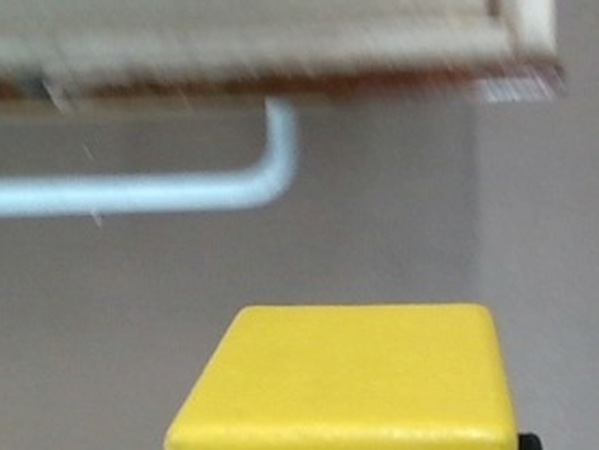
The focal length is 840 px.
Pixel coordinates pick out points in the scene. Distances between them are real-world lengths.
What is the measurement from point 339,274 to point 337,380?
277 mm

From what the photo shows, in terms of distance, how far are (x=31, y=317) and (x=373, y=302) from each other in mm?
167

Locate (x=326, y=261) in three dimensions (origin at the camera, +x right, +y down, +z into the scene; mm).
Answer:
(14, 17, 409)

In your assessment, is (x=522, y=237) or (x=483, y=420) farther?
(x=522, y=237)

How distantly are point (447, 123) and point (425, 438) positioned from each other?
29.3cm

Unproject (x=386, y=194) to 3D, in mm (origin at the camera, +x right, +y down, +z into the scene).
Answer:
(43, -15, 401)

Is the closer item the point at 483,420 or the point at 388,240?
the point at 483,420

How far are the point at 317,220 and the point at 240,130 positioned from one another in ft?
0.187

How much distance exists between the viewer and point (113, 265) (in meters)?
0.422

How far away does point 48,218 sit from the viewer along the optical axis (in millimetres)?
423

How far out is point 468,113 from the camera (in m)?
0.391

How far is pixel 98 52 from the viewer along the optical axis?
0.826ft

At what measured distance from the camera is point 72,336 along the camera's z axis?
43.0 cm

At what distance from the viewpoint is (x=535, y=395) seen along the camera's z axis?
15.97 inches

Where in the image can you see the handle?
[24, 181]

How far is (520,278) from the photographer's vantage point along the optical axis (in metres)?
0.399

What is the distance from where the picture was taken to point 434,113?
393mm

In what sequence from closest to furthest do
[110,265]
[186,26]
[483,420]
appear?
1. [483,420]
2. [186,26]
3. [110,265]
